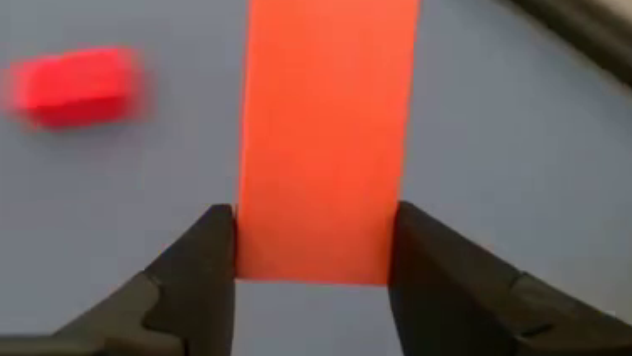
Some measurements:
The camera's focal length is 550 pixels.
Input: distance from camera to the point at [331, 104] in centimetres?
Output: 10.0 cm.
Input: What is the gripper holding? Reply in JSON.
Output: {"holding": "orange-red rectangular object"}
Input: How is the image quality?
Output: Blurry, especially the background
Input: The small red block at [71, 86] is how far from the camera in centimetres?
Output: 26.5 cm.
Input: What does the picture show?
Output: A dark two-fingered gripper holds an orange-red rectangular object above a grey surface, with a blurry red block lying to the left.
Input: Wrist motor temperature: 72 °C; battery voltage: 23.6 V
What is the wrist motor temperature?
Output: The wrist motor temperature is 72 °C.
